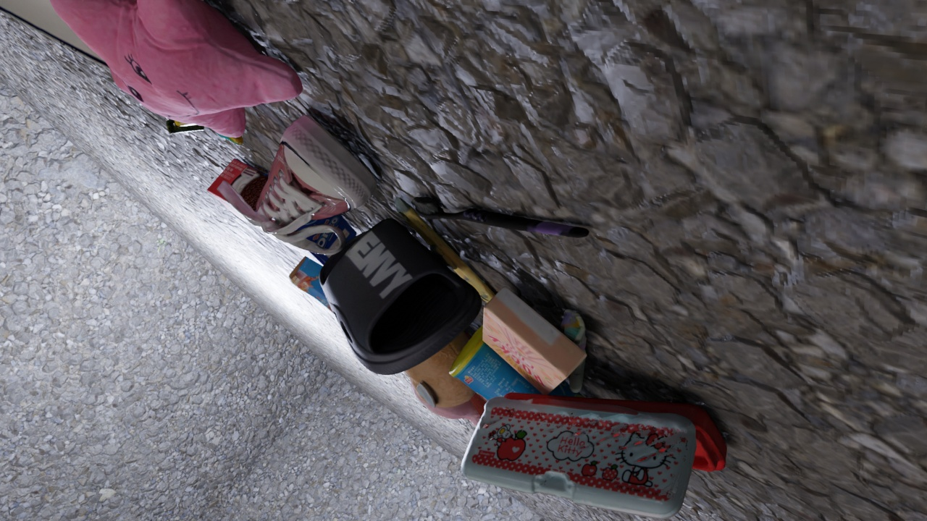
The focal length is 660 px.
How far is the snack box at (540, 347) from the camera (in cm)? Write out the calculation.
Edges: (486, 304), (568, 377)
True size across the line of sight ~ 9.6 cm
Size in pixels = sqrt((568 - 486)**2 + (377 - 304)**2) = 110 px
Depth = focal length * true size / size in pixels = 660 * 9.6 / 110 = 57.6 cm
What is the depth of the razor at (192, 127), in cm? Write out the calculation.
Edges: (166, 125), (243, 140)
True size across the line of sight ~ 8.8 cm
Size in pixels = sqrt((243 - 166)**2 + (140 - 125)**2) = 78 px
Depth = focal length * true size / size in pixels = 660 * 8.8 / 78 = 74.5 cm
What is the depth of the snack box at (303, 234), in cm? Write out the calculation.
Edges: (220, 174), (343, 246)
True size across the line of sight ~ 16.9 cm
Size in pixels = sqrt((343 - 220)**2 + (246 - 174)**2) = 143 px
Depth = focal length * true size / size in pixels = 660 * 16.9 / 143 = 78.0 cm
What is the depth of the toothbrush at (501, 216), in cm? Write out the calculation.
Edges: (417, 205), (587, 229)
True size across the line of sight ~ 12.0 cm
Size in pixels = sqrt((587 - 417)**2 + (229 - 205)**2) = 172 px
Depth = focal length * true size / size in pixels = 660 * 12.0 / 172 = 46.0 cm
